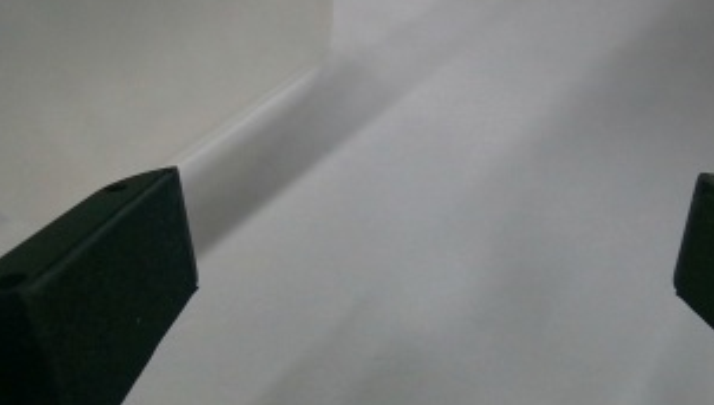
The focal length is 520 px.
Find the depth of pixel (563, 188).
169mm

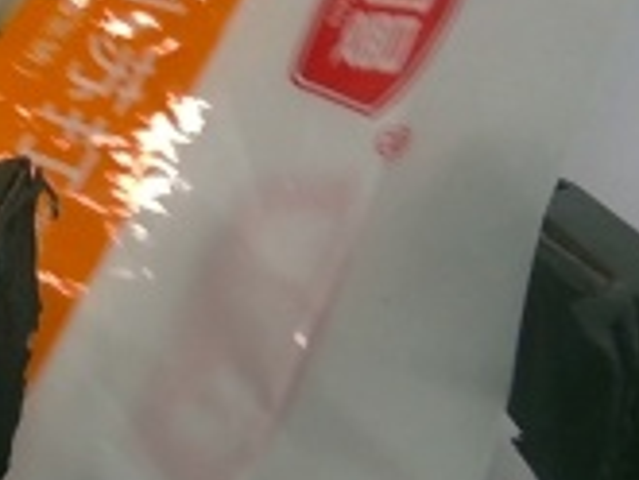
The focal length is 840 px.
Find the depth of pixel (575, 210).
92mm

